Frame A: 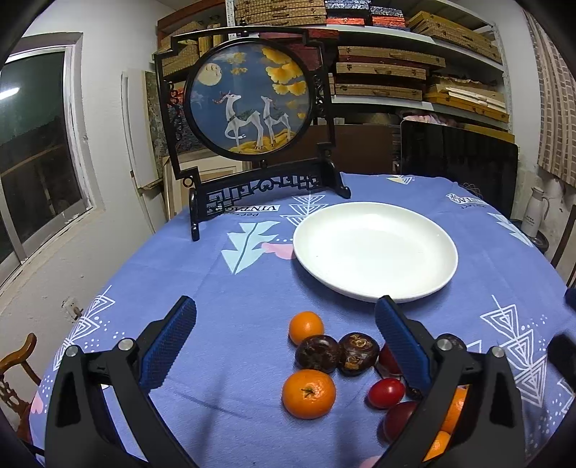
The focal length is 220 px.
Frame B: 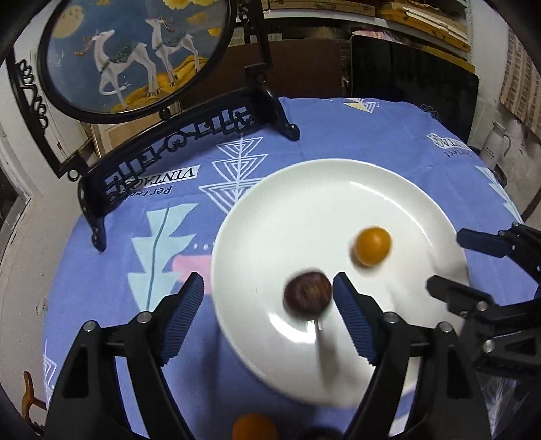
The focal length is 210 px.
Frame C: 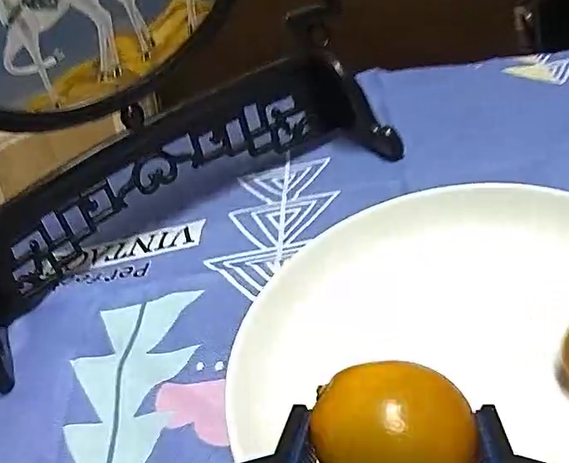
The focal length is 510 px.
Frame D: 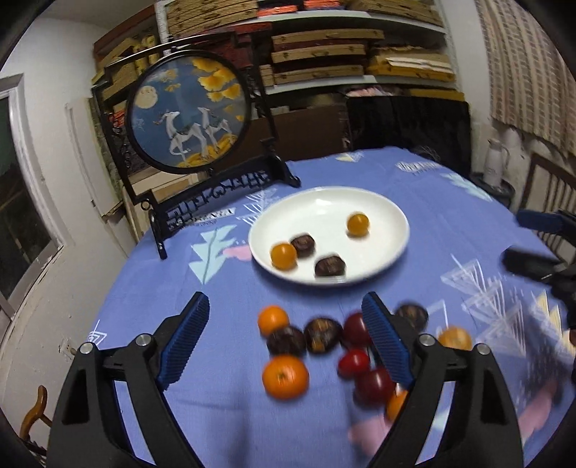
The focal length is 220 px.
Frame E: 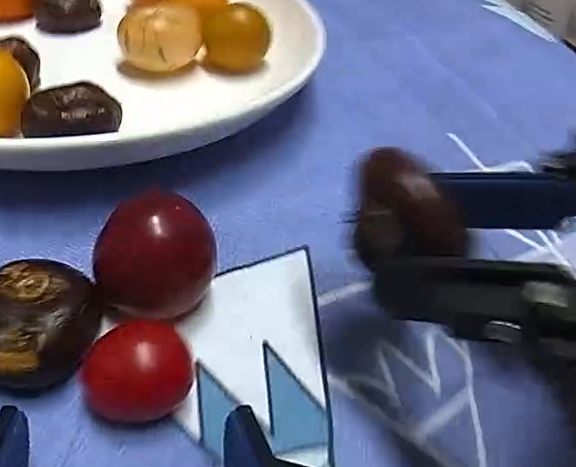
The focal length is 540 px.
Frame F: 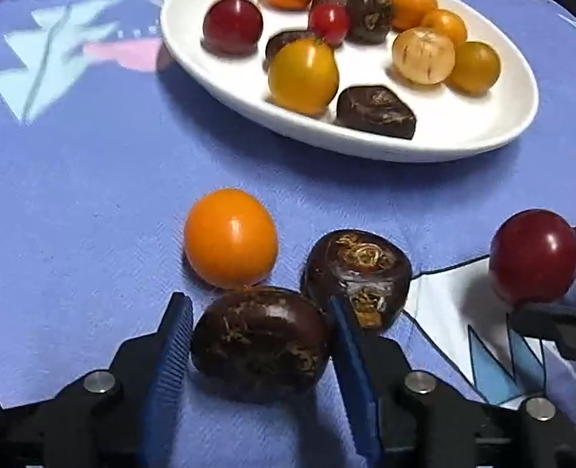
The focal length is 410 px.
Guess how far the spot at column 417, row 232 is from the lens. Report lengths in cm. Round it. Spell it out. Nineteen centimetres.
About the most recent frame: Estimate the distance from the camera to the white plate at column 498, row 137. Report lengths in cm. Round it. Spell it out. Nineteen centimetres.
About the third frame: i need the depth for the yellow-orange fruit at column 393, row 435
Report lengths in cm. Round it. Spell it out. Nine centimetres.
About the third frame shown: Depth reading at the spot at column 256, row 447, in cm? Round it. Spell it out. Twenty-one centimetres.
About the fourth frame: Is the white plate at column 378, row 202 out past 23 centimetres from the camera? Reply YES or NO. YES.
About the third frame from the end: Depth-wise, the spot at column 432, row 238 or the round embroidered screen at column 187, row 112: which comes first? The spot at column 432, row 238.
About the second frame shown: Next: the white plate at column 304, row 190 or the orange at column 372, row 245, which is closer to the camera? The orange.
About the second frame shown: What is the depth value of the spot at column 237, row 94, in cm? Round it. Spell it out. Thirty-one centimetres.
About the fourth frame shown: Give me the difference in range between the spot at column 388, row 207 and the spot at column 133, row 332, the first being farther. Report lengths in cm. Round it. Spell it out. Nine centimetres.
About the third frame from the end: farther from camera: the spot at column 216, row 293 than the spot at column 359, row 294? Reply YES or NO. YES.
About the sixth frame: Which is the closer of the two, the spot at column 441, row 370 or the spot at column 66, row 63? The spot at column 441, row 370.
